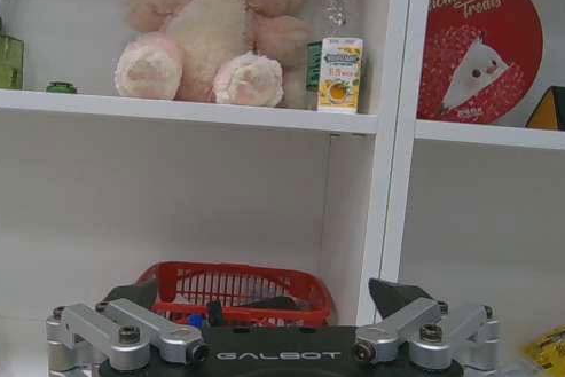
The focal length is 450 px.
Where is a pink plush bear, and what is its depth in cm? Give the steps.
Location: (222, 42)
Edges: (127, 3), (288, 15)
Span in pixels = √((288 - 127)² + (15 - 3)²) = 161 px
Real span ≈ 20.9 cm
Depth = focal length × real span / span in pixels = 450 × 20.9 / 161 = 58.4 cm
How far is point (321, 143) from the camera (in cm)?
67.8
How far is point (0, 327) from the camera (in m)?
0.673
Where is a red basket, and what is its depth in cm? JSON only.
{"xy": [189, 285], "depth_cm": 68.8}
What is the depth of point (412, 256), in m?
0.698
